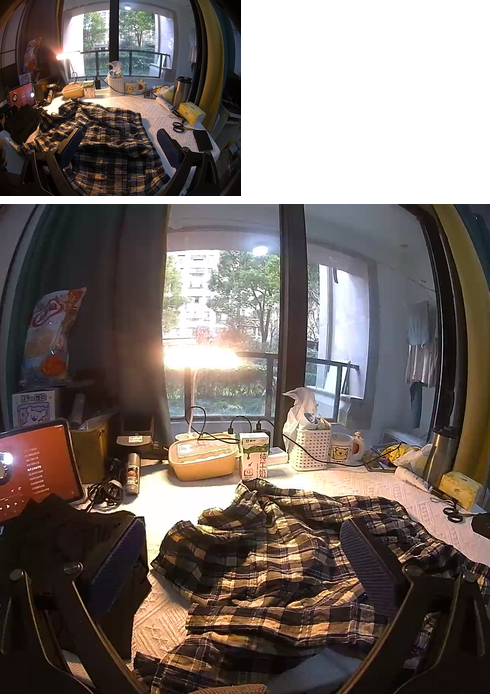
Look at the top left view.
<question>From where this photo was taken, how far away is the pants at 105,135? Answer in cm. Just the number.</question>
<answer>28.6</answer>
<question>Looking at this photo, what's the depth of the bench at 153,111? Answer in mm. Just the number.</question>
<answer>416</answer>
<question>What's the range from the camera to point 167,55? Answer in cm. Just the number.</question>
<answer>187.0</answer>
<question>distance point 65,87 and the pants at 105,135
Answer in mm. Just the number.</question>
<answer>495</answer>
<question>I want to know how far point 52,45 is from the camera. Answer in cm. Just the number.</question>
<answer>42.1</answer>
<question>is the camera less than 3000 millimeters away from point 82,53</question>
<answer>Yes</answer>
